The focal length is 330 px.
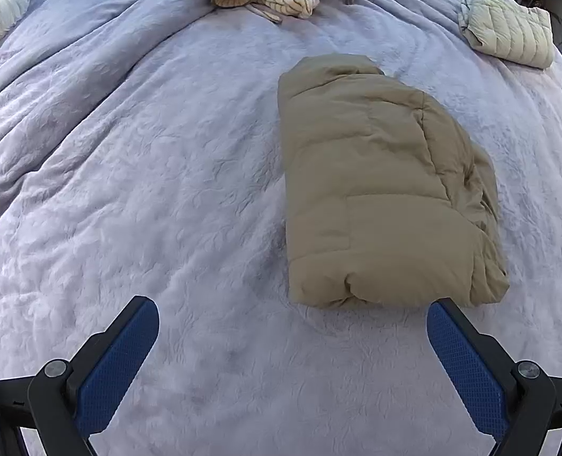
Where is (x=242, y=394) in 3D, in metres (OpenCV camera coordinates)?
(-0.045, 0.194, 0.347)

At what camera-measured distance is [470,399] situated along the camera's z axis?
0.251 ft

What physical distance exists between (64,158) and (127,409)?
42.8 cm

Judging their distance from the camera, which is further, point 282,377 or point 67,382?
point 282,377

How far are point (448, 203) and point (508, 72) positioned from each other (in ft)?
1.93

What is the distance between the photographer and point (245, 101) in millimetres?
545

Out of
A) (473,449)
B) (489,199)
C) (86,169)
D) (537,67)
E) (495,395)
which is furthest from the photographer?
(537,67)

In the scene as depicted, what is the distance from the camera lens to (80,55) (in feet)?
1.96

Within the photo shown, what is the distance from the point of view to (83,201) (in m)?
0.46

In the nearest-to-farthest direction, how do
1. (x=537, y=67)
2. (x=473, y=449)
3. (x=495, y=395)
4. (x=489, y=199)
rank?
1. (x=495, y=395)
2. (x=473, y=449)
3. (x=489, y=199)
4. (x=537, y=67)

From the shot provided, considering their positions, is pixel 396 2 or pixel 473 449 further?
pixel 396 2

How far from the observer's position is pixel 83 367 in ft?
0.23

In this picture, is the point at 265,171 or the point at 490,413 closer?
the point at 490,413

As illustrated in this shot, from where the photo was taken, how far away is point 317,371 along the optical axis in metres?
0.35

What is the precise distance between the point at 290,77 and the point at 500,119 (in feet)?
1.46

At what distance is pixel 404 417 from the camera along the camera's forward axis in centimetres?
32.1

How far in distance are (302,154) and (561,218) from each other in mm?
488

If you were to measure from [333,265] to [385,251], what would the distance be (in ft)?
0.17

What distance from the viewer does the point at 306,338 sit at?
37.0 centimetres

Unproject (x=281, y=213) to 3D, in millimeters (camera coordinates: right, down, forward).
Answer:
(1, -20, 447)

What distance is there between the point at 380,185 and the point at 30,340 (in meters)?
0.51

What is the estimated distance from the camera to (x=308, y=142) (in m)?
0.36

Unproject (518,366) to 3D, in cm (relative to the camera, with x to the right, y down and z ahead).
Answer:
(6.6, 4.0, 7.0)
